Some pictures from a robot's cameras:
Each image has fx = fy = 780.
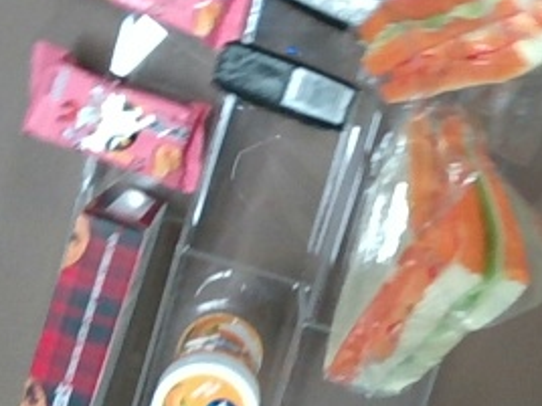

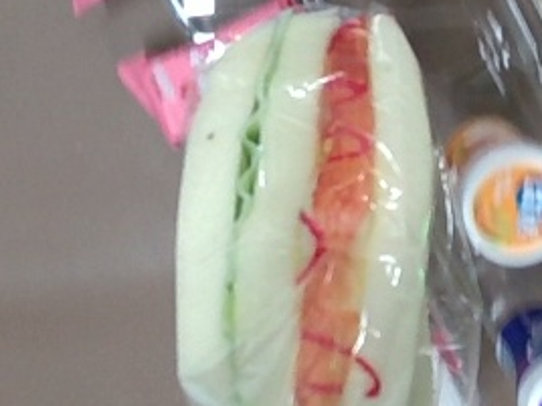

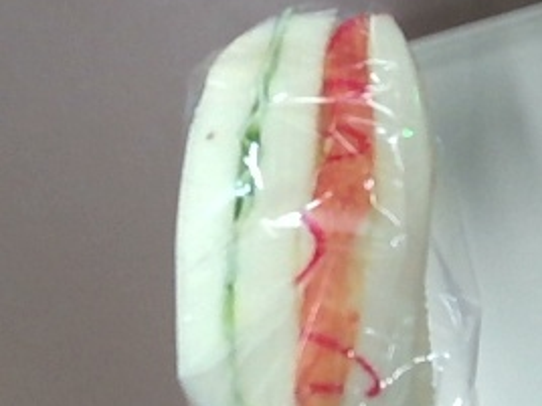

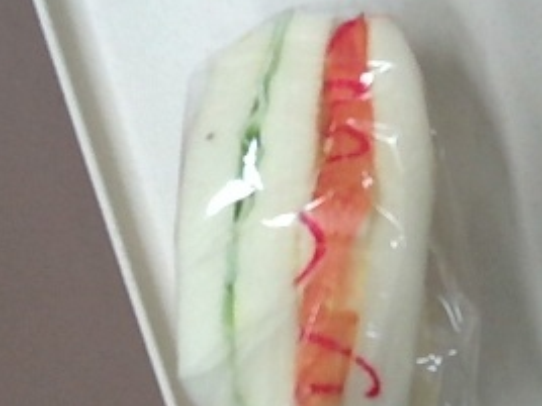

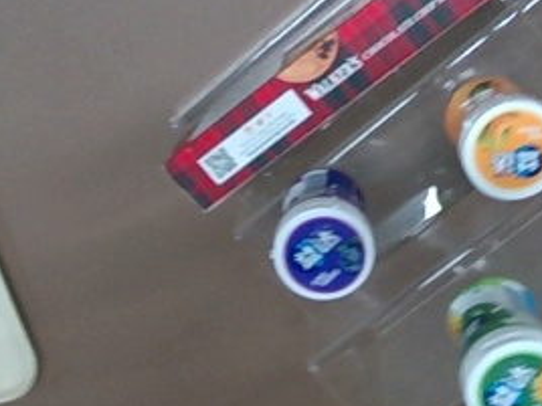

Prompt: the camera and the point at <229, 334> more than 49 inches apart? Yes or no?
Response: no

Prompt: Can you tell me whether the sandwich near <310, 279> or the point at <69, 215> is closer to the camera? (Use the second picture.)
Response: sandwich near <310, 279>

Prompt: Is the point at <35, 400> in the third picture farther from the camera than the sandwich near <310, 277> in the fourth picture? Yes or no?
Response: yes

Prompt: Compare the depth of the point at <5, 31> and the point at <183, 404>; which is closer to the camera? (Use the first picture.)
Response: point at <183, 404>

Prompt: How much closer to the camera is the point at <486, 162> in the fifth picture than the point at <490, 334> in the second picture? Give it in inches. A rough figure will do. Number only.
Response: 6

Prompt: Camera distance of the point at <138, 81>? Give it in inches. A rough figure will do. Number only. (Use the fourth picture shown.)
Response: 10

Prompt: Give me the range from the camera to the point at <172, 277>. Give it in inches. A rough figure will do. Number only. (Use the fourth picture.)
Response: 10

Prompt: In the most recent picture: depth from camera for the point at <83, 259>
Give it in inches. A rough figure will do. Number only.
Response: 25

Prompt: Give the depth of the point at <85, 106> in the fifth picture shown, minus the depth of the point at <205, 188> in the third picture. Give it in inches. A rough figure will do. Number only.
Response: 17

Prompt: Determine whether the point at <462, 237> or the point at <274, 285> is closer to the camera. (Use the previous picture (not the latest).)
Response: point at <274, 285>

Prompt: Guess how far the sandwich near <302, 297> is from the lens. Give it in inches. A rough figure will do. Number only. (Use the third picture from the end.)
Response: 6

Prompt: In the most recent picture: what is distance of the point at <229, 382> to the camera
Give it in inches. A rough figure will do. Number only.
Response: 26

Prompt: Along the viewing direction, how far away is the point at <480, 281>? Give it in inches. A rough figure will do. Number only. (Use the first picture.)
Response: 12

